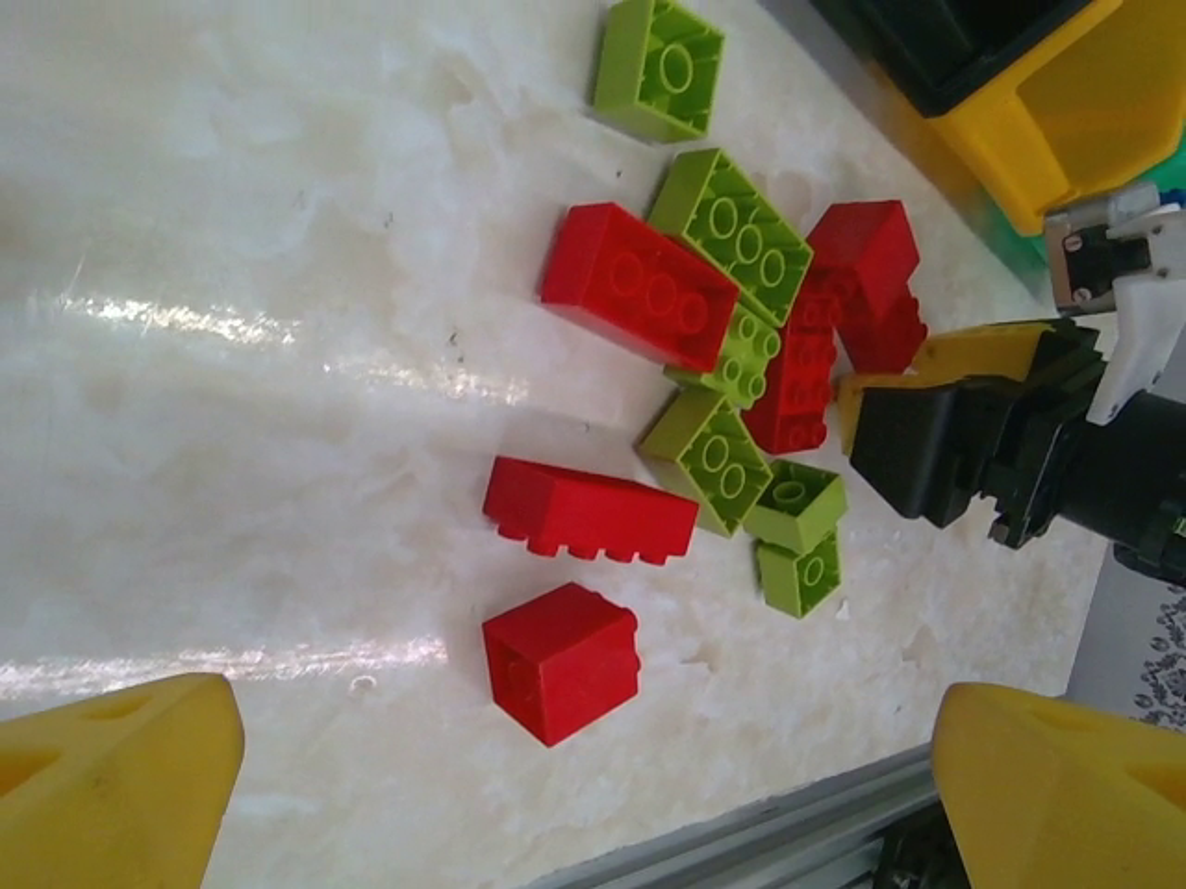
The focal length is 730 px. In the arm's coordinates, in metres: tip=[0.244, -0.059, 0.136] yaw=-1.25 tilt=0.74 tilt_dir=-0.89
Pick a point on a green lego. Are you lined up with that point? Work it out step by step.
Green lego: pixel (660, 54)
Spot straight below the gripper: (271, 501)
Gap right in the image: about 0.110 m
Gap up in the image: about 0.122 m
Image right, in the arm's axes = (cos(yaw), sin(yaw)) = (cos(-1.25), sin(-1.25)) = (0.315, -0.949)
Image up, in the arm's axes = (-sin(yaw), cos(yaw)) = (0.949, 0.315)
Move = gap right * image right + gap up * image up = 0.110 * (0.315, -0.949) + 0.122 * (0.949, 0.315) = (0.150, -0.066) m
Target = tip + move = (0.244, -0.059) + (0.150, -0.066) = (0.394, -0.125) m
Distance to move = sqrt(0.150^2 + (-0.066)^2) = 0.164 m
Lined up (within 0.02 m)? 0.164 >= 0.02, so no
